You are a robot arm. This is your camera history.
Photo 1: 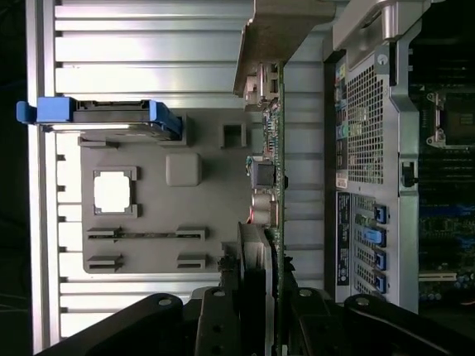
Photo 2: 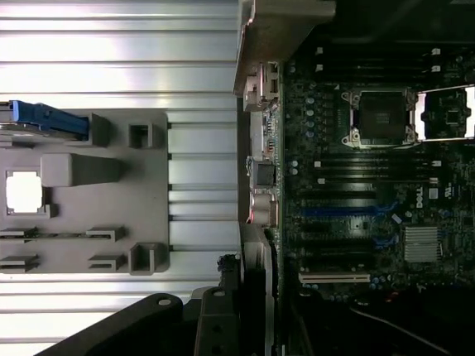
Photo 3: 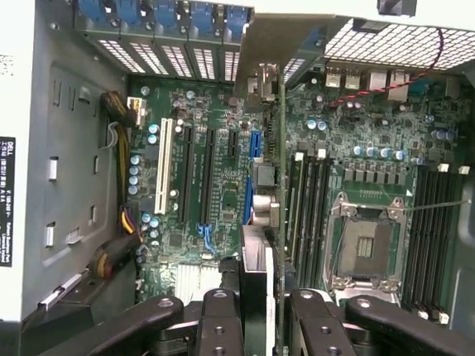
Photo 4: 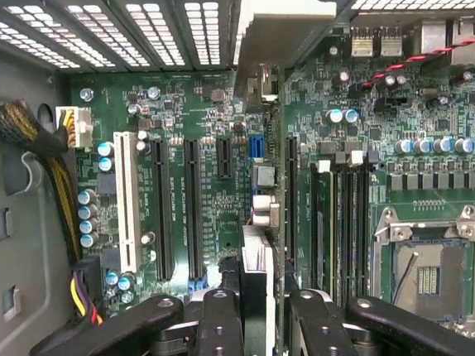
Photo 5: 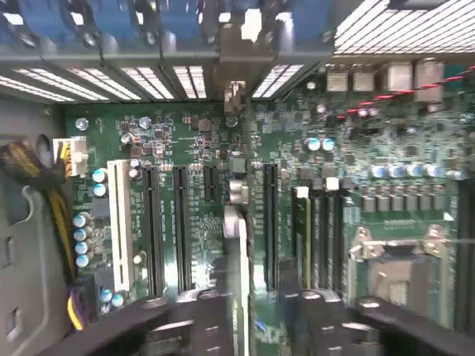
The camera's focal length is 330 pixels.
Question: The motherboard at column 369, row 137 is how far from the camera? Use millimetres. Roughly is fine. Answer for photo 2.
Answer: roughly 405 mm

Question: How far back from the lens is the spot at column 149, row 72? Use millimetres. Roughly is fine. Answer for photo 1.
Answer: roughly 420 mm

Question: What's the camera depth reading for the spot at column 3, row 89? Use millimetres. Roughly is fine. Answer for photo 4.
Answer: roughly 151 mm

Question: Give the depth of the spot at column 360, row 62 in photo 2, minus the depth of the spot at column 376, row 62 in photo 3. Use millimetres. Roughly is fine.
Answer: 136 mm

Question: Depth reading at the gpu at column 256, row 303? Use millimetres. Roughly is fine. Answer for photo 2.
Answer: roughly 123 mm

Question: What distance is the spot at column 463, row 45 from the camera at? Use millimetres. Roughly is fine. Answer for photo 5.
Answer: roughly 171 mm

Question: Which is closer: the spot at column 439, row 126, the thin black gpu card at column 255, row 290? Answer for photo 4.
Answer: the thin black gpu card at column 255, row 290

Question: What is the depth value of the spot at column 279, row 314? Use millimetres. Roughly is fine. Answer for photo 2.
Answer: roughly 119 mm

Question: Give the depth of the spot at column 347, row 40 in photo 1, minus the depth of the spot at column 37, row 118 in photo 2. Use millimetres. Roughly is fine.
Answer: 63 mm

